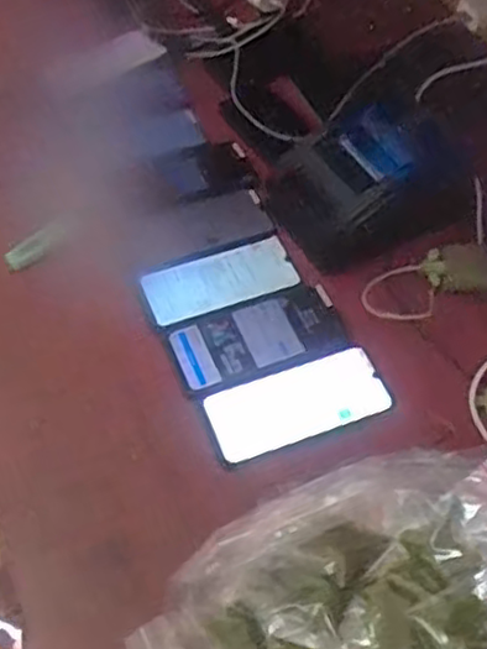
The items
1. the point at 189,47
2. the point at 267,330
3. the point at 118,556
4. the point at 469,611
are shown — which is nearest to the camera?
the point at 469,611

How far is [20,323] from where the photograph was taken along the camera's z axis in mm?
910

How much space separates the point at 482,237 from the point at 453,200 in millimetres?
50

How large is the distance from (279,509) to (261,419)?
5.16 inches

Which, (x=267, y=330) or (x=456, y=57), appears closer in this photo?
(x=267, y=330)

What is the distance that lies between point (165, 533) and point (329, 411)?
18.0cm

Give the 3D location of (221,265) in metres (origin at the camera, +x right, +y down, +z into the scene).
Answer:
(-0.022, -0.059, 0.806)

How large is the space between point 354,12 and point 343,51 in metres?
0.047

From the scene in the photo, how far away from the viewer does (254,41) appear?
1019 millimetres

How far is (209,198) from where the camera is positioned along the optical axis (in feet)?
2.855

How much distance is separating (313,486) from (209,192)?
0.394 m

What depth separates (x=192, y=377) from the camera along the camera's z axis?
2.434ft

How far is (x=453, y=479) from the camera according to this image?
57.7cm

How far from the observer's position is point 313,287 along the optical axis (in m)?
0.789

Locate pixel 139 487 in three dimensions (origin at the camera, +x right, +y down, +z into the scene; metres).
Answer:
(-0.090, 0.141, 0.680)

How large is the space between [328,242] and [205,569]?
1.200 feet

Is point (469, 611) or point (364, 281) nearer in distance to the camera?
point (469, 611)

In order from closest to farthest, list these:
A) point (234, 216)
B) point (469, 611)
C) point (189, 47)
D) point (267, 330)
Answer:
point (469, 611), point (267, 330), point (234, 216), point (189, 47)

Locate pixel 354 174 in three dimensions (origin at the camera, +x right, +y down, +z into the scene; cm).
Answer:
(11.0, -14.8, 79.4)

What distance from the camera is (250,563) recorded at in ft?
1.877

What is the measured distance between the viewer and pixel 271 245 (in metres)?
0.814

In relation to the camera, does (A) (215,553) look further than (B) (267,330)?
No

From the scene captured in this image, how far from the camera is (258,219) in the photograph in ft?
2.695
